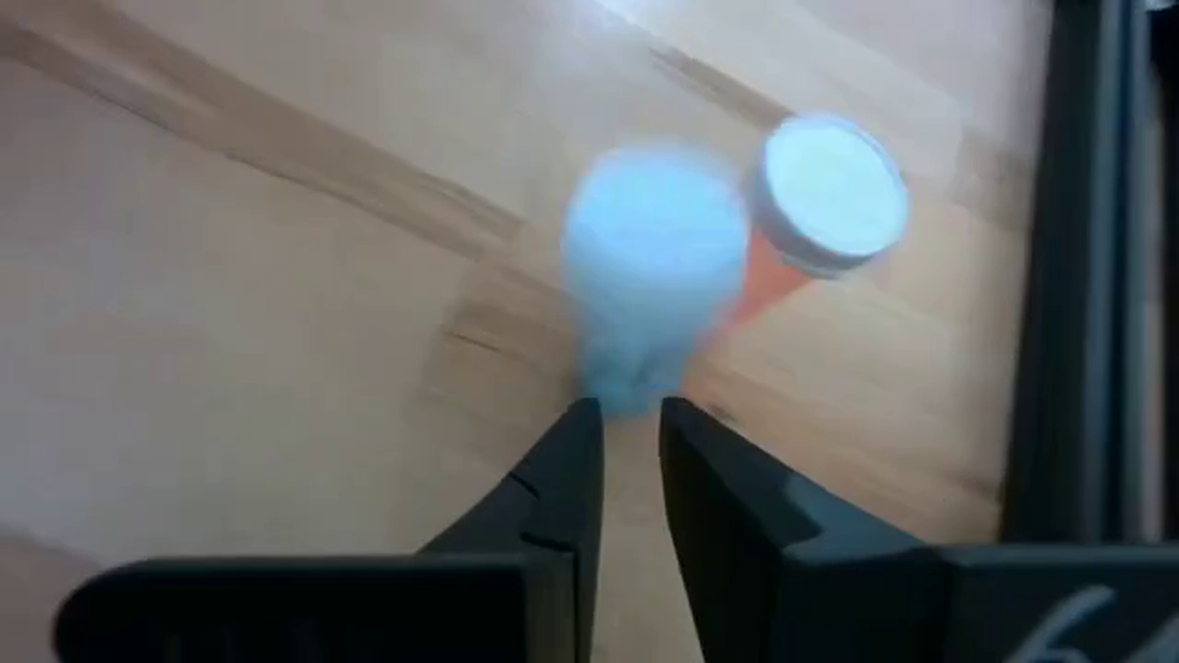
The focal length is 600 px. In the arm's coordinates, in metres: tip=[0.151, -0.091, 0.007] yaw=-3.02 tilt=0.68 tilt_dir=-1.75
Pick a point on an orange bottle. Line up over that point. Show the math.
Orange bottle: pixel (822, 203)
Where the gripper would land: (604, 442)
Gap right in the picture: about 0.018 m
Gap up in the picture: about 0.031 m
Picture right, in the arm's axes = (cos(yaw), sin(yaw)) = (cos(-3.02), sin(-3.02)) = (-0.993, -0.121)
Picture up, in the arm's axes = (-sin(yaw), cos(yaw)) = (0.121, -0.993)
Move = gap right * picture right + gap up * picture up = 0.018 * (-0.993, -0.121) + 0.031 * (0.121, -0.993) = (-0.014, -0.033) m
Goal = tip + move = (0.151, -0.091) + (-0.014, -0.033) = (0.137, -0.124) m
Distance to move = sqrt((-0.014)^2 + (-0.033)^2) = 0.036 m
Lined up before the move (within 0.02 m)? 0.036 >= 0.02, so no
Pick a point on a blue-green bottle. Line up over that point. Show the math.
Blue-green bottle: pixel (643, 258)
Where the gripper would land: (604, 442)
Gap right in the picture: about -0.011 m, after correcting for the viewing angle (in raw pixels, the point is right of the landing spot)
Gap up in the picture: about 0.019 m
Picture right, in the arm's axes = (cos(yaw), sin(yaw)) = (cos(-3.02), sin(-3.02)) = (-0.993, -0.121)
Picture up, in the arm's axes = (-sin(yaw), cos(yaw)) = (0.121, -0.993)
Move = gap right * picture right + gap up * picture up = -0.011 * (-0.993, -0.121) + 0.019 * (0.121, -0.993) = (0.013, -0.018) m
Goal = tip + move = (0.151, -0.091) + (0.013, -0.018) = (0.164, -0.109) m
Distance to move = sqrt(0.013^2 + (-0.018)^2) = 0.022 m
Lined up before the move (within 0.02 m)? 0.022 >= 0.02, so no
